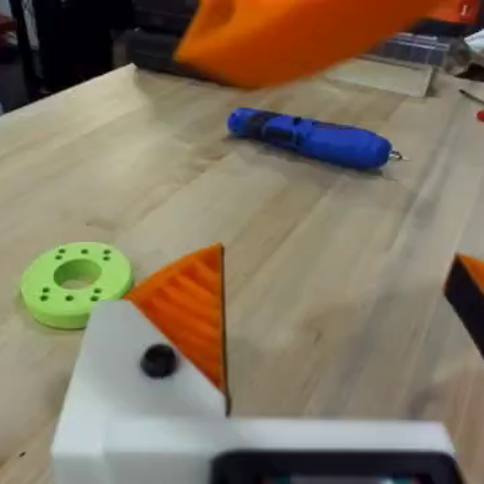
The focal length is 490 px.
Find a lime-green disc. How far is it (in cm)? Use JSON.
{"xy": [78, 274], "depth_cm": 41.9}
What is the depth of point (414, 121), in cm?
71.9
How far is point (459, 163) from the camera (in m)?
0.62
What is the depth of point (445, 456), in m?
0.10
